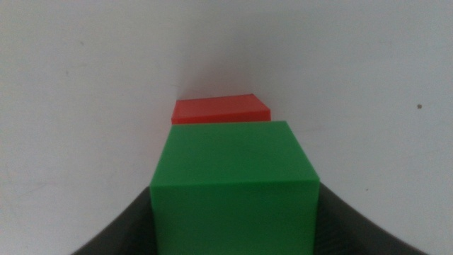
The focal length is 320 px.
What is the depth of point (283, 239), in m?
0.099
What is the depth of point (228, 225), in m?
0.097
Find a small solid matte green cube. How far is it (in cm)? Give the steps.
Location: (233, 188)
Opposite edges: (150, 188), (318, 188)
Size in pixels = 318 - 150 = 168 px
Physical size ~ 5.1 cm
Distance = focal length * physical size / size in pixels = 320 * 5.1 / 168 = 9.7 cm
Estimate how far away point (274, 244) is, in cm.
9.9
